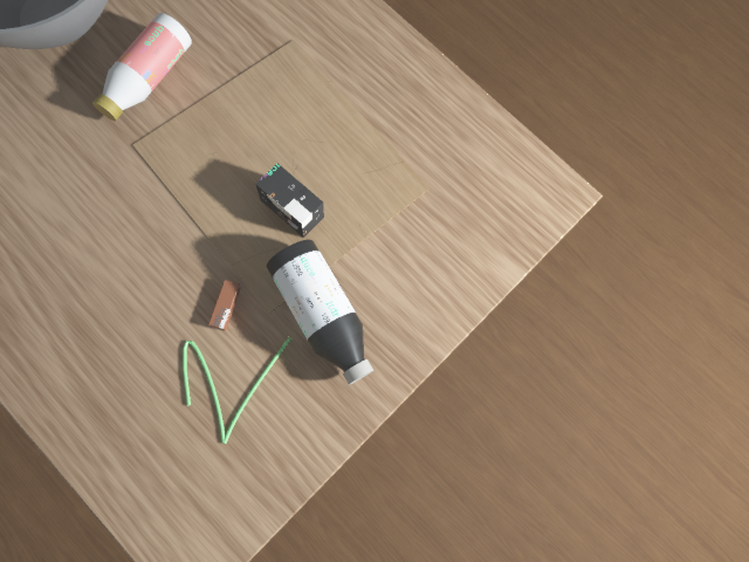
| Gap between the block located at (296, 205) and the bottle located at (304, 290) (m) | 0.020 |
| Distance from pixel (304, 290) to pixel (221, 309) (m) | 0.103 |
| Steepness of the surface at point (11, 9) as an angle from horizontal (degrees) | 48 |
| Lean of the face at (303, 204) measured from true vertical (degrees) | 90 |
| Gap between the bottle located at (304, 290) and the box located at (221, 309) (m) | 0.036 |
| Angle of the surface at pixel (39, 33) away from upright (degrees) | 19 |
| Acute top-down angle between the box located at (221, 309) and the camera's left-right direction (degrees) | 75 |
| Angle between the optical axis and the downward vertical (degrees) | 16 |
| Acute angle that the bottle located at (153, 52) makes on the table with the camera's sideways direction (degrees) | 59 |
